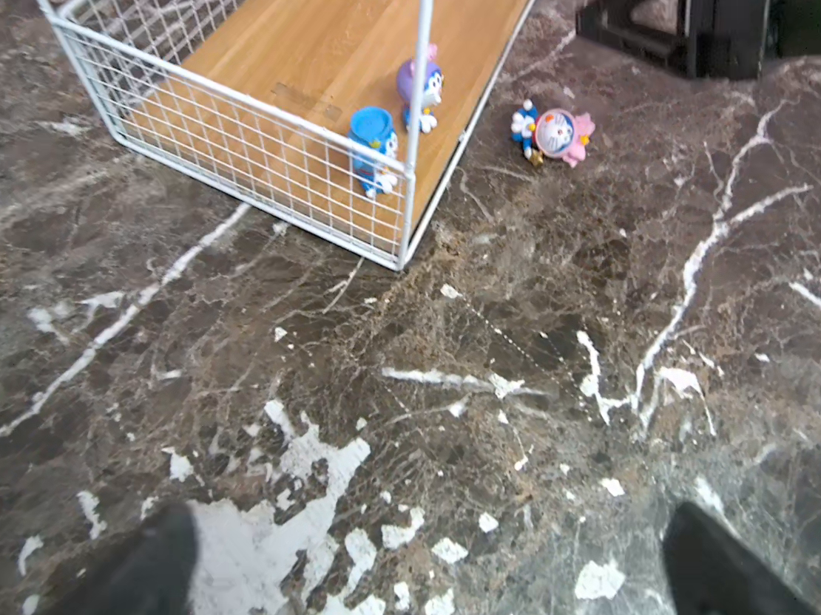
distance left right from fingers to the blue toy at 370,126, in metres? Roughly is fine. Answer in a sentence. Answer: The lateral move that lines the hand up with the blue toy at 370,126 is 0.03 m to the left.
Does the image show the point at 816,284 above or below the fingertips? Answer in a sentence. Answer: The point at 816,284 appears above the fingertips in the image.
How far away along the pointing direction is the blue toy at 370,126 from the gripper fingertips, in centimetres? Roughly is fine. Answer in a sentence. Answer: Projected onto the approach axis, the distance from the fingertips to the blue toy at 370,126 comes to 20 cm.
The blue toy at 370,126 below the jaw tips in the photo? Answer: No.
